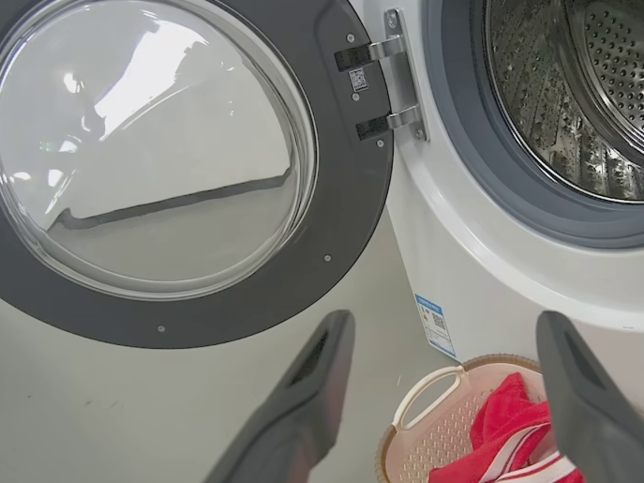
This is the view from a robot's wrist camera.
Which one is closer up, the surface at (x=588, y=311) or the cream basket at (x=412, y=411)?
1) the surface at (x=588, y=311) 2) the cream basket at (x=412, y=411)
1
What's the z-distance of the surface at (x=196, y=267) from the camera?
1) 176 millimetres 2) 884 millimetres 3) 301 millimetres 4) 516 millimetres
4
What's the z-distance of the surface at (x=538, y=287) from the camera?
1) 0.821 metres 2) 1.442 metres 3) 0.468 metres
3
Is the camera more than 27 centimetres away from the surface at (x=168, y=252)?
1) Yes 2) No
1
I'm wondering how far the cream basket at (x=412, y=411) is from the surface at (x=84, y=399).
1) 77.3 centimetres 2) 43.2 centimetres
1
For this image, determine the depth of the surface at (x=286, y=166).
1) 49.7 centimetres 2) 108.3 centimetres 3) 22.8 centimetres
1
